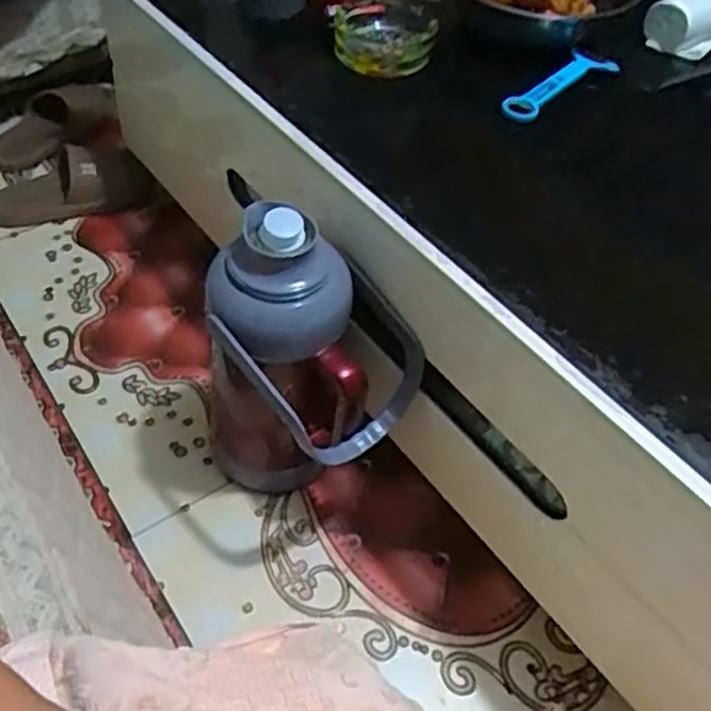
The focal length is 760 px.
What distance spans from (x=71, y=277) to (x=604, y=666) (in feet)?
2.911

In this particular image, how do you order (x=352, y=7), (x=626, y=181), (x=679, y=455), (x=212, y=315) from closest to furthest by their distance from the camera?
1. (x=679, y=455)
2. (x=212, y=315)
3. (x=626, y=181)
4. (x=352, y=7)

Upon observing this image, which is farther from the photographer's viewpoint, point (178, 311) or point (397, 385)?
point (178, 311)

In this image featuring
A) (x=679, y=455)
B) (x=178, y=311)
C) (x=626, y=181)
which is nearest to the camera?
(x=679, y=455)

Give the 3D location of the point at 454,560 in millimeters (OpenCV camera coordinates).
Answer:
(115, 242, 929)

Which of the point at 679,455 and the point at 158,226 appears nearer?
the point at 679,455

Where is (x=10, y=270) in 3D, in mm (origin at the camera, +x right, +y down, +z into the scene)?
(-563, -139, 1180)

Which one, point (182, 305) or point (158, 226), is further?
point (158, 226)

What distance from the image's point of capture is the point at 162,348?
3.527 feet

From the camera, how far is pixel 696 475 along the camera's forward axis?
0.613 metres

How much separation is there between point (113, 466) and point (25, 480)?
41.2cm

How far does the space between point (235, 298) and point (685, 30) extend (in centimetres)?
66.7

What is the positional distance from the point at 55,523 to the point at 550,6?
0.846 metres

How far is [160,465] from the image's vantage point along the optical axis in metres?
0.977

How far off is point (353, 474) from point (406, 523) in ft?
0.304

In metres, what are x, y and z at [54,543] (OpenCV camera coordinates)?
(-0.219, 0.137, 0.537)

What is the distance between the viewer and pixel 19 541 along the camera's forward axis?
506mm

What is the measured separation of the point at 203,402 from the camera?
3.408 feet

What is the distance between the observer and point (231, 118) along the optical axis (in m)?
1.506

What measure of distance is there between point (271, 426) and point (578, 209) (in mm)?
456

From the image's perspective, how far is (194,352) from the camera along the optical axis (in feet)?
3.524

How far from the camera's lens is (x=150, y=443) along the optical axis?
0.996m

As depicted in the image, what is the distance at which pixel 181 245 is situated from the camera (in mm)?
1236
